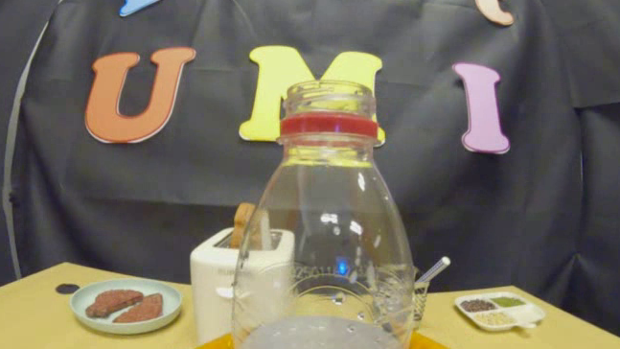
Input: Which sits in front relative to the camera, the bottle at pixel [322, 304] or the divided seasoning dish at pixel [500, 312]?
A: the bottle B: the divided seasoning dish
Output: A
Input: Depth to the white toaster at pixel [216, 285], please.
A: 18.0 inches B: 26.8 inches C: 39.8 inches D: 12.1 inches
Output: D
Input: What is the distance between the camera and the surface at [98, 80]?
A: 27.8 inches B: 12.8 inches
Output: A
